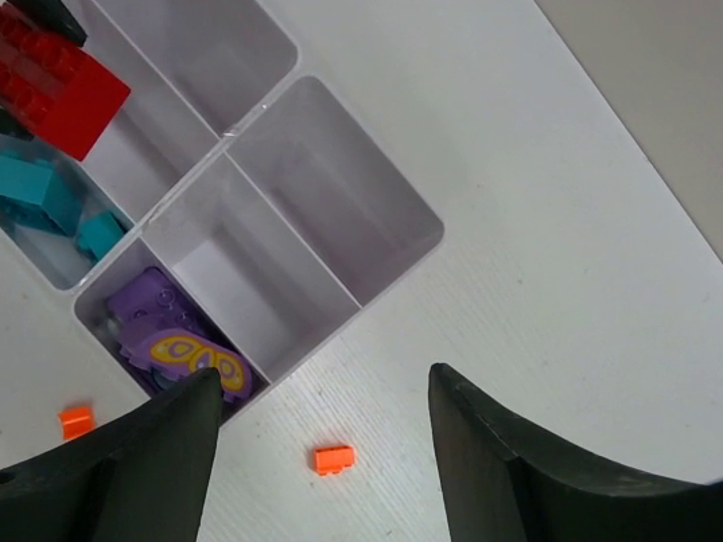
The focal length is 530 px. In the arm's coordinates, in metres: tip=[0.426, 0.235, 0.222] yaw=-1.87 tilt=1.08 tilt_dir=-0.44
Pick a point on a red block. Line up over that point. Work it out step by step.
Red block: at (58, 90)
Going straight down, the gripper lands at: (277, 391)
Gap right in the picture ≈ -0.083 m
Gap up in the picture ≈ 0.096 m
Picture right, in the arm's axes = (cos(yaw), sin(yaw)) = (cos(-1.87), sin(-1.87)) = (-0.295, -0.956)
Picture up, in the arm's axes = (-sin(yaw), cos(yaw)) = (0.956, -0.295)
Move = gap right × picture right + gap up × picture up = -0.083 × (-0.295, -0.956) + 0.096 × (0.956, -0.295) = (0.116, 0.051) m
Goal = tip + move = (0.426, 0.235) + (0.116, 0.051) = (0.542, 0.286) m
Length of the move = √(0.116² + 0.051²) = 0.127 m
Lined up already (within 0.02 m)? 0.127 ≥ 0.02, so no
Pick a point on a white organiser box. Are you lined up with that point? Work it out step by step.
White organiser box: at (249, 187)
Going straight down, the gripper lands at: (277, 391)
Gap right in the picture ≈ -0.016 m
Gap up in the picture ≈ 0.090 m
Picture right, in the arm's axes = (cos(yaw), sin(yaw)) = (cos(-1.87), sin(-1.87)) = (-0.295, -0.956)
Picture up, in the arm's axes = (-sin(yaw), cos(yaw)) = (0.956, -0.295)
Move = gap right × picture right + gap up × picture up = -0.016 × (-0.295, -0.956) + 0.090 × (0.956, -0.295) = (0.091, -0.011) m
Goal = tip + move = (0.426, 0.235) + (0.091, -0.011) = (0.517, 0.224) m
Length of the move = √(0.091² + (-0.011)²) = 0.092 m
Lined up (within 0.02 m)? 0.092 ≥ 0.02, so no
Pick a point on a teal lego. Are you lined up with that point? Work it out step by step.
Teal lego: at (27, 190)
Going straight down, the gripper lands at: (277, 391)
Gap right in the picture ≈ -0.120 m
Gap up in the picture ≈ 0.098 m
Picture right, in the arm's axes = (cos(yaw), sin(yaw)) = (cos(-1.87), sin(-1.87)) = (-0.295, -0.956)
Picture up, in the arm's axes = (-sin(yaw), cos(yaw)) = (0.956, -0.295)
Move = gap right × picture right + gap up × picture up = -0.120 × (-0.295, -0.956) + 0.098 × (0.956, -0.295) = (0.129, 0.086) m
Goal = tip + move = (0.426, 0.235) + (0.129, 0.086) = (0.555, 0.321) m
Length of the move = √(0.129² + 0.086²) = 0.155 m
Lined up (within 0.02 m)? 0.155 ≥ 0.02, so no
